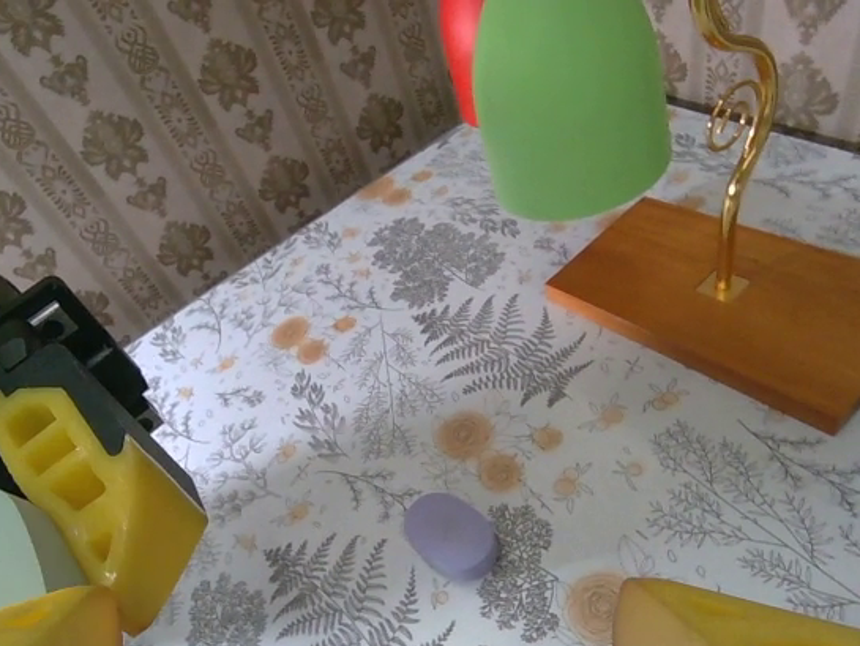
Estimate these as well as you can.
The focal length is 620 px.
| the purple oval case grip opening | 2.3 inches |
| depth reading for the purple oval case | 14.4 inches |
